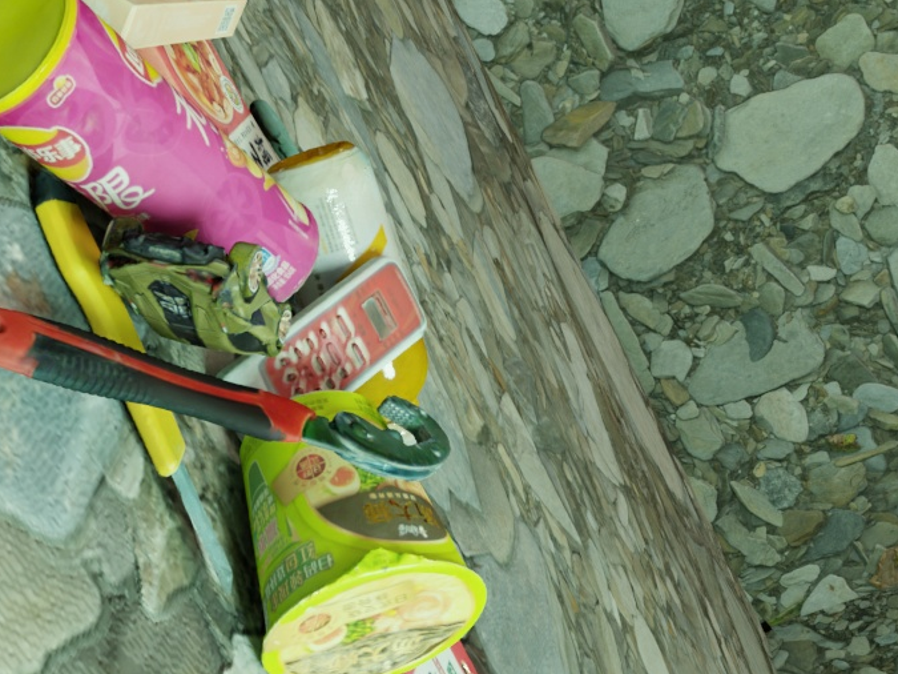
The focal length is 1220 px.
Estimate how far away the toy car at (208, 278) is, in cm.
58.8
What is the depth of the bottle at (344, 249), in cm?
74.8
